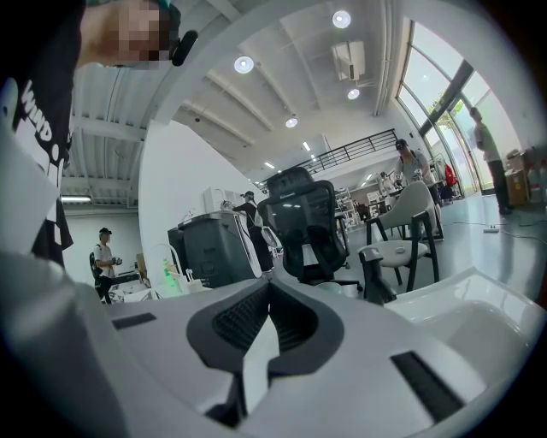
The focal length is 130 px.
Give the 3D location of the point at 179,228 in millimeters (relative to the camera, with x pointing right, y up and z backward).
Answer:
(-942, -128, -1134)

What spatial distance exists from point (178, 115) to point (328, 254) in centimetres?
610.6

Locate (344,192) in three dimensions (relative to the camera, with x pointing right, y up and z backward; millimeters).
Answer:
(3061, 995, -5072)

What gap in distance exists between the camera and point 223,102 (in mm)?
3971

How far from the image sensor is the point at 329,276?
0.799 metres

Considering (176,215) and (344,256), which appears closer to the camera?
(344,256)

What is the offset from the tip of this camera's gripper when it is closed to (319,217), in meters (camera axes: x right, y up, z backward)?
(0.307, 0.043, -0.694)

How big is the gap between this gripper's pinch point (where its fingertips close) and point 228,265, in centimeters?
106.2

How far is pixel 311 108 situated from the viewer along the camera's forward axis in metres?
4.601

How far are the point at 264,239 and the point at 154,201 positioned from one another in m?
1.885

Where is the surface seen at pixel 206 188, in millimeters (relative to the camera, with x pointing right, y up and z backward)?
(-1410, 587, -2549)

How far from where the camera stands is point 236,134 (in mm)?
5391

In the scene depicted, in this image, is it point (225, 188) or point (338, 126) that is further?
point (338, 126)

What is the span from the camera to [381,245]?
742 millimetres

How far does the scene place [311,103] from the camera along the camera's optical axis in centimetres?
441.0

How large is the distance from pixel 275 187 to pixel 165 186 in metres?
1.982

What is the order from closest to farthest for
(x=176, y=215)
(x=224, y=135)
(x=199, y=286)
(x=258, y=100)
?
(x=199, y=286), (x=176, y=215), (x=258, y=100), (x=224, y=135)

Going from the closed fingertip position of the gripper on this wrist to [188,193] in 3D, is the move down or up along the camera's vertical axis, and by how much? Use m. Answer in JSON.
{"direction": "up", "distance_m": 0.463}

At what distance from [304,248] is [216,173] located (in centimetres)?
291.9

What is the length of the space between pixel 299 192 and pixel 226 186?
110.48 inches

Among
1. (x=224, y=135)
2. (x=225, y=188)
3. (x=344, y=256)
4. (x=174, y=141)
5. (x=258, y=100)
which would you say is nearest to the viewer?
(x=344, y=256)

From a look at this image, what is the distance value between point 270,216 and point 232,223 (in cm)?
53.3

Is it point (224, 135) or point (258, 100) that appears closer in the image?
point (258, 100)

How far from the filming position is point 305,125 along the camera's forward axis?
5150mm

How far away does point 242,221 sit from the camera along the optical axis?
4.713 ft

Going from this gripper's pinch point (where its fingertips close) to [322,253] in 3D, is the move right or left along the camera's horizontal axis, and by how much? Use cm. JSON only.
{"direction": "right", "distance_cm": 34.9}

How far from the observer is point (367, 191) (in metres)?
5.060
